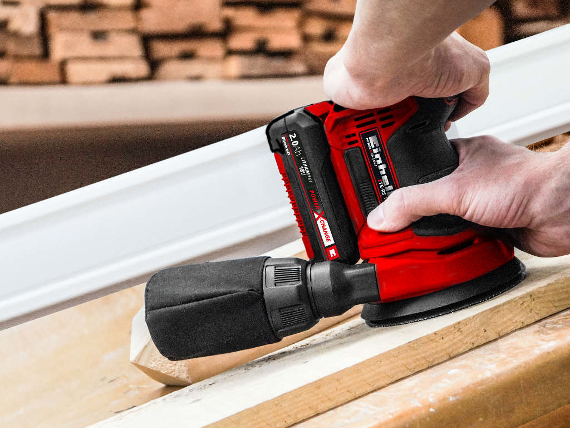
What's nearer the camera in this picture, pixel 498,79 or the black sanding pad? Reply in plain English.

The black sanding pad, it seems.

What's nearer the camera in this picture, pixel 250,294 or pixel 20,151? Reply in plain English.

Pixel 250,294, it seems.

Tell me the distance from the viewpoint to pixel 454,298. Round it. Reply in plain English.

Its depth is about 56 centimeters.

Between the black sanding pad near 446,297 and pixel 250,294, how far is it? Round it. Reply in plain English.

About 14 centimeters, straight-line.

